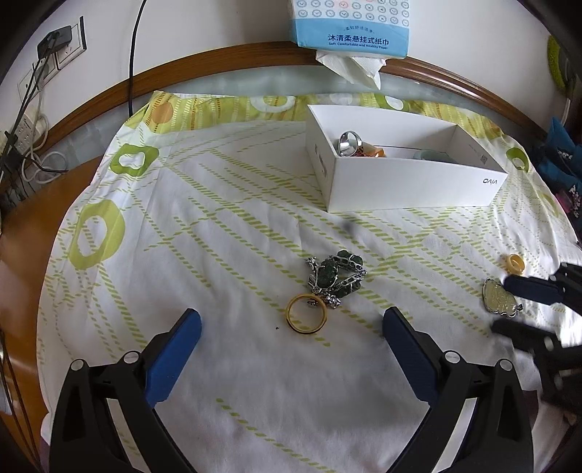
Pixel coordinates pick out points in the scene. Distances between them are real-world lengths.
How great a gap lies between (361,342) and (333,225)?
0.249 feet

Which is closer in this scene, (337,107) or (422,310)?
(422,310)

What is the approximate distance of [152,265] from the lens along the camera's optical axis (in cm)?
12.9

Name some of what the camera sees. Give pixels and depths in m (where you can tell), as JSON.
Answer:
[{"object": "white box", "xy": [411, 185], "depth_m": 0.137}, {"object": "silver ring", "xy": [349, 142]}, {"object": "blue tissue pack", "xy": [349, 26]}, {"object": "gold ring", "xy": [305, 314]}]

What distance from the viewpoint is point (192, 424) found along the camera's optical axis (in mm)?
75

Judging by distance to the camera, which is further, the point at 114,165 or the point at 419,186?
the point at 114,165

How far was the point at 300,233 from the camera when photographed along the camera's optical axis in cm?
14.3

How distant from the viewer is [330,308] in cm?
11.6

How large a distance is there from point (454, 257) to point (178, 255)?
190 millimetres

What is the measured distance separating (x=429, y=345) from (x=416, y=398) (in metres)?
0.040

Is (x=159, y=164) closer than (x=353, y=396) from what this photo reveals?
No

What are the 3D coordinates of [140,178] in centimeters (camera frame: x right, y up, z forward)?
(-15.0, 6.8, 17.7)

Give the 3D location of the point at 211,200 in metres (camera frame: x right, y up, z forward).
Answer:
(-0.061, 0.035, 0.160)

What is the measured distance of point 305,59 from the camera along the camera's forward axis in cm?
22.7

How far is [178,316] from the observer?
11.0 cm

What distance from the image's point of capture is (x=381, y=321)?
11.0 centimetres

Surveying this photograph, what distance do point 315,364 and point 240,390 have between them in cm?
3.9

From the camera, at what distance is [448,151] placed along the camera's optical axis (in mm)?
208
